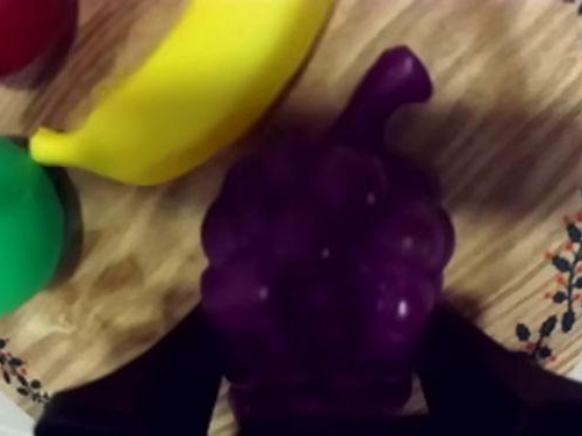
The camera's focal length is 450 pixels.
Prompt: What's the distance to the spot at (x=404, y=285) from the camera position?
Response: Approximately 4.0 inches

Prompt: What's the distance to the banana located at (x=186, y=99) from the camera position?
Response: Approximately 4.3 inches

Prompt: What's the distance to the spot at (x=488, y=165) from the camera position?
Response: Approximately 5.3 inches

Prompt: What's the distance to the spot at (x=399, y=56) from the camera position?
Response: Approximately 4.8 inches

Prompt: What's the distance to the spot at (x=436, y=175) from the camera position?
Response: Approximately 5.5 inches

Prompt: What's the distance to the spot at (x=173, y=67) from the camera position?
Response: Approximately 4.2 inches

